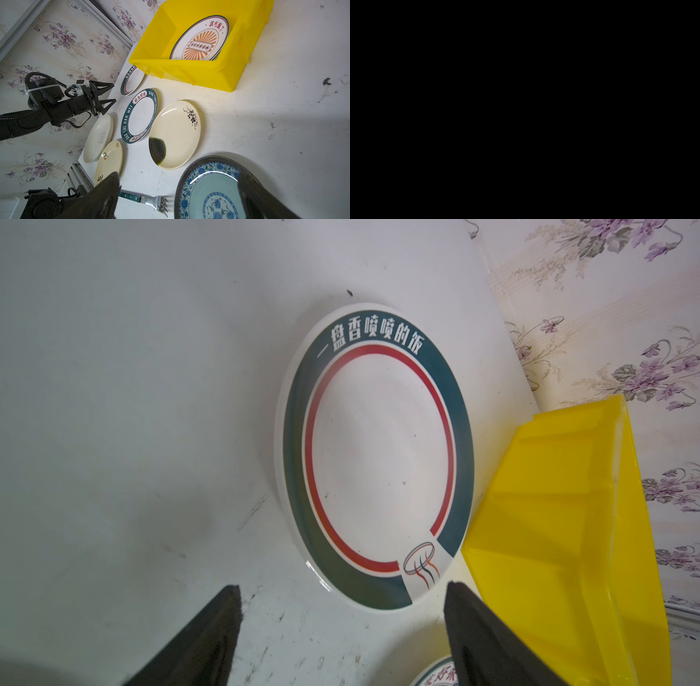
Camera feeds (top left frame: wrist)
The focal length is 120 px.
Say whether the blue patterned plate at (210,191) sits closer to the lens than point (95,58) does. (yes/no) Yes.
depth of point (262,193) 7.1 cm.
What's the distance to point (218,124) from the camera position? 24.5 cm.
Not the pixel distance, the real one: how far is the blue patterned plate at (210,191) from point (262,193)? 16.1 cm.
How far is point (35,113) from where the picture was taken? 33.2 cm.
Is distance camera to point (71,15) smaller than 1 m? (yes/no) Yes.
